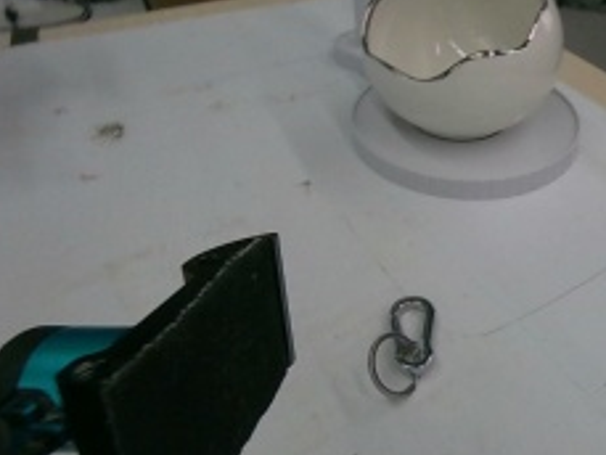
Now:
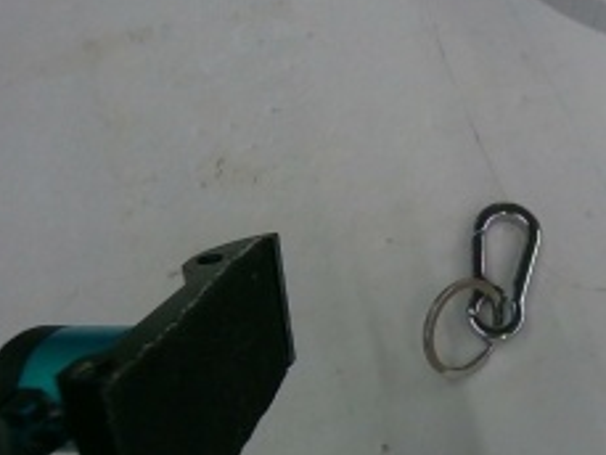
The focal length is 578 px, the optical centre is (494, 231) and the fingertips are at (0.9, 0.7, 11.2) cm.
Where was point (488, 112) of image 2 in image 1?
[387, 253]
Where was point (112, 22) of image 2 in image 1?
[123, 250]
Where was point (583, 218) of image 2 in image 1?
[461, 298]
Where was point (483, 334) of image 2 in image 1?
[409, 368]
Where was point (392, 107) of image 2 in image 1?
[324, 262]
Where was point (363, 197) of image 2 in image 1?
[313, 314]
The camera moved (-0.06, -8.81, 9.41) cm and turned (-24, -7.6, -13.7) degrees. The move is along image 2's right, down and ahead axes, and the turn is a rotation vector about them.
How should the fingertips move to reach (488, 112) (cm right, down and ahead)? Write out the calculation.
Match in image 1: (387, 253)
Lens distortion: small
Corrected for the turn = (387, 253) rotated by (24, 7.6, 13.7) degrees = (488, -16)
Shift in y = -16 - 112 = -128 px
Pixels from centre = -16 - 231 = -247 px
Depth = (focal length * move down - pixels from centre * move ahead) / shift = (578 * (-8.81) - (-247) * 9.41) / (-128) = (-5092.18 - (-2324.27)) / (-128) = -2767.91 / (-128) = 21.6 cm
Right of the camera = (x - centre x) * depth / focal length = (488 - 494) * 21.6 / 578 = -0.2 cm
Down from the camera = (y - centre y) * depth / focal length = (112 - 231) * 21.6 / 578 = -4.4 cm
Offset = (right, down, depth) - fingertips = (-0.2, -4.4, 21.6) - (0.9, 0.7, 11.2) = (-1.1, -5.1, 10.4) cm
Between the fingers? no
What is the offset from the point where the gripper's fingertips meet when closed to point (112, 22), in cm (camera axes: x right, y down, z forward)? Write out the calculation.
Match in image 1: (123, 250)
Lens distortion: small
Corrected for the turn = (123, 250) rotated by (24, 7.6, 13.7) degrees = (226, -80)
Shift in x = 226 - 112 = 114 px
Pixels from centre = 226 - 494 = -268 px
Depth = (focal length * move right - pixels from centre * move ahead) / shift = (578 * (-0.06) - (-268) * 9.41) / 114 = (-34.68 - (-2521.88)) / 114 = 2487.2 / 114 = 21.8 cm
Right of the camera ≈ -14.6 cm
Down from the camera ≈ -8.0 cm
Offset = (right, down, depth) - fingertips = (-14.6, -8.0, 21.8) - (0.9, 0.7, 11.2) = (-15.5, -8.7, 10.6) cm
Between the fingers? no
